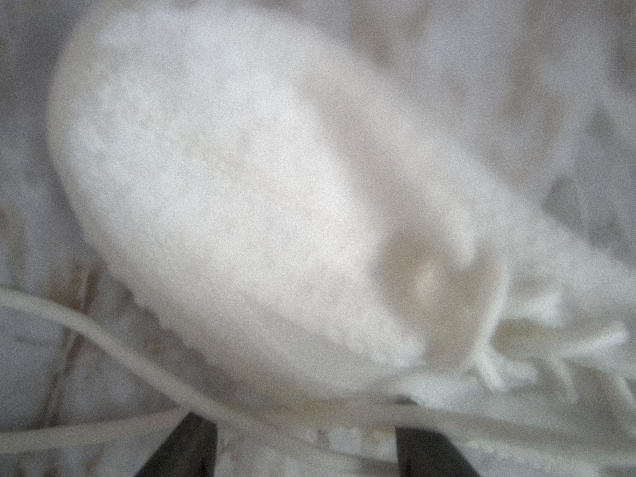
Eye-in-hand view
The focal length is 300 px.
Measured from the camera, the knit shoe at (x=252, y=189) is 6 centimetres away.
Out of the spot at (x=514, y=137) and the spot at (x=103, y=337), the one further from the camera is the spot at (x=514, y=137).
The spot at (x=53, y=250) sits 8 centimetres from the camera.
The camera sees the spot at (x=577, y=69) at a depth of 13 centimetres.
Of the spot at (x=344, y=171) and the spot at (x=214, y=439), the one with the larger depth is the spot at (x=214, y=439).
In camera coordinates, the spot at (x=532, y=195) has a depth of 13 centimetres.
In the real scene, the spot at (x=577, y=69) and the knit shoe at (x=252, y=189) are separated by 14 centimetres, point to point.
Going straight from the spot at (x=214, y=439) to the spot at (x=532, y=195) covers 15 centimetres.
